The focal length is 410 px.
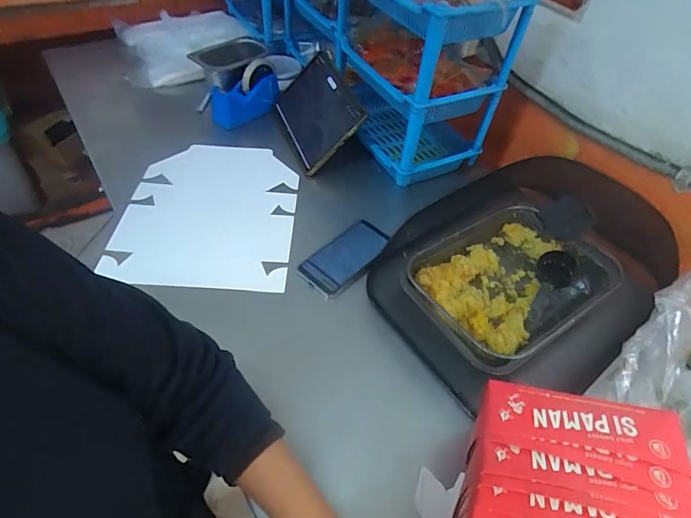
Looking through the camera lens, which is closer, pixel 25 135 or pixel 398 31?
pixel 398 31

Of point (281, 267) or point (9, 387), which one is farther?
point (281, 267)

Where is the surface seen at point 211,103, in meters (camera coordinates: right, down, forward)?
(-0.301, -0.350, 0.914)

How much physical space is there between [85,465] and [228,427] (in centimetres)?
12.9

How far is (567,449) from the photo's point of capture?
36.9 cm

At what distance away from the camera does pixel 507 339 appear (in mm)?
536

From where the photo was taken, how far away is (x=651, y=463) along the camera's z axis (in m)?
0.354

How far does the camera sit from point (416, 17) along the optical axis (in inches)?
23.56

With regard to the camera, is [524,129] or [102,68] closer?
[524,129]

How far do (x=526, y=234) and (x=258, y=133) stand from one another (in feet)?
1.899

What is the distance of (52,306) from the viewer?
0.750 feet

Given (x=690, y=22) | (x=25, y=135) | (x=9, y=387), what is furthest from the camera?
(x=25, y=135)

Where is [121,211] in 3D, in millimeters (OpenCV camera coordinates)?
(-393, -83, 713)

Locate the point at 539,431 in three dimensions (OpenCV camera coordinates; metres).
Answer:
(0.184, 0.164, 0.385)

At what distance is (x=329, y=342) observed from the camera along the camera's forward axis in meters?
0.612

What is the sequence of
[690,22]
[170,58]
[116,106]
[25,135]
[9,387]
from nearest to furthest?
[9,387], [690,22], [116,106], [170,58], [25,135]

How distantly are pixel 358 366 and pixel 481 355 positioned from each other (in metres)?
0.175

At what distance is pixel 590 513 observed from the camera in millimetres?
333

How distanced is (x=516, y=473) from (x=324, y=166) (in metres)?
0.612

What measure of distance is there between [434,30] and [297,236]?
0.385 m

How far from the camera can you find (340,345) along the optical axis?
0.609m

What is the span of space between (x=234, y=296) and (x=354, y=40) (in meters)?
0.609

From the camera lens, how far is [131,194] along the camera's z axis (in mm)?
725
